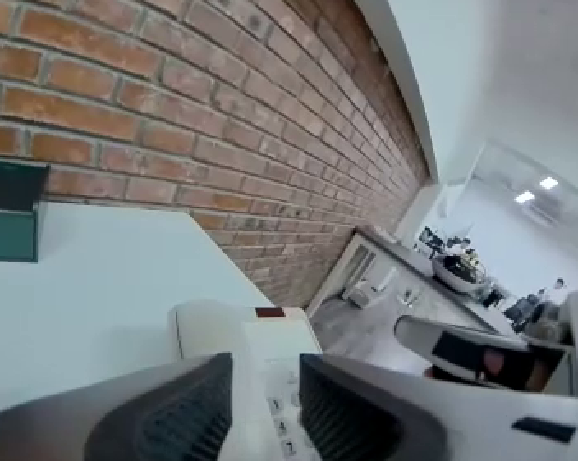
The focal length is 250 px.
Query: Find the phone. Give the pixel, then the depth in cm. Not visible? Then just say missing.
Result: x=214, y=325, 19.5 cm
Query: Is the spot at x=102, y=58 nearer the camera than the spot at x=481, y=150, or is it the reverse?
Result: The spot at x=102, y=58
Query: Which is farther from the spot the photo was taken from, the spot at x=299, y=269 or the spot at x=91, y=63?
Result: The spot at x=299, y=269
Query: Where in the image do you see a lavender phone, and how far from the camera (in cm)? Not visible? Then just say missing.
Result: missing
